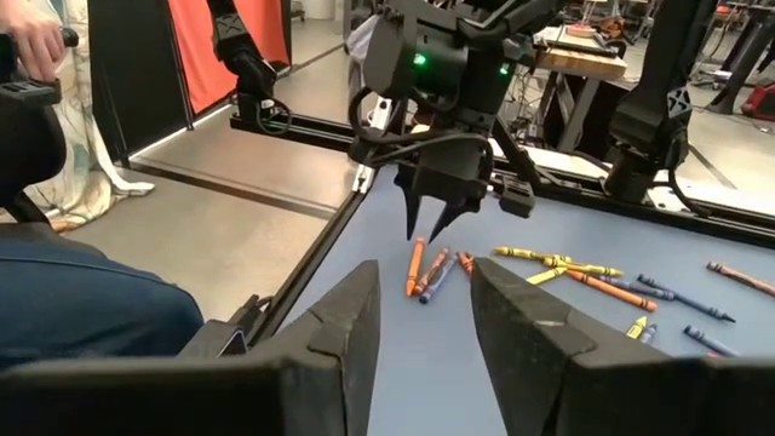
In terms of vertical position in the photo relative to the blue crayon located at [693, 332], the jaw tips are further up.
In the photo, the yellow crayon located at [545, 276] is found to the right of the gripper.
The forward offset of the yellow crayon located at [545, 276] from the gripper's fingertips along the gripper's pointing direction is 11.2 inches.
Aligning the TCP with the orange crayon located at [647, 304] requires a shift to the right.
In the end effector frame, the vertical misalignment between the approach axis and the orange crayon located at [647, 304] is 6.7 inches down.
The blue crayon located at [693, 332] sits 16.0 inches from the gripper's fingertips.
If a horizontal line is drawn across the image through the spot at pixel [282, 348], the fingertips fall above it.
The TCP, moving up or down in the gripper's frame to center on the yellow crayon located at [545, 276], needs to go 6.2 inches down.
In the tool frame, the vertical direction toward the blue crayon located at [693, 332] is down.
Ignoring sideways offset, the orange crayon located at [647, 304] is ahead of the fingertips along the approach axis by 9.8 inches.
